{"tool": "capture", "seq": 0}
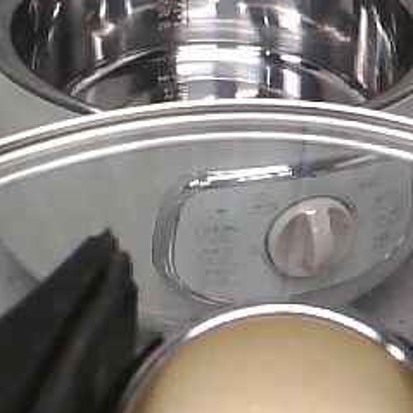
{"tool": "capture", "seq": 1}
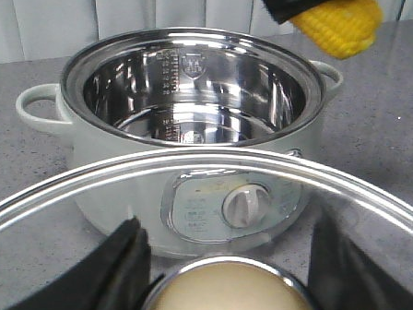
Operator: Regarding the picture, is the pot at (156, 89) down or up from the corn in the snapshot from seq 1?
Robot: down
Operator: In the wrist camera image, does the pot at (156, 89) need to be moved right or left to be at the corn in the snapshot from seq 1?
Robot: right
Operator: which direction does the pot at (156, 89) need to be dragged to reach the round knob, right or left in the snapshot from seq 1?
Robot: right
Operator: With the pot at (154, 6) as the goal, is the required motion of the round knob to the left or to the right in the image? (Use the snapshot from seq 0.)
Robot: left
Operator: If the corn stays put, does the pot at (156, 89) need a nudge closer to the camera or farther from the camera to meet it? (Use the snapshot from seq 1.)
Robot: closer
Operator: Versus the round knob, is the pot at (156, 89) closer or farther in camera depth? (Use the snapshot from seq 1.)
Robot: farther
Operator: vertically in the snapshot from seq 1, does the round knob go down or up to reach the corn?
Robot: up
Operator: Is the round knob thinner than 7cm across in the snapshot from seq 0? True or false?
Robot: true
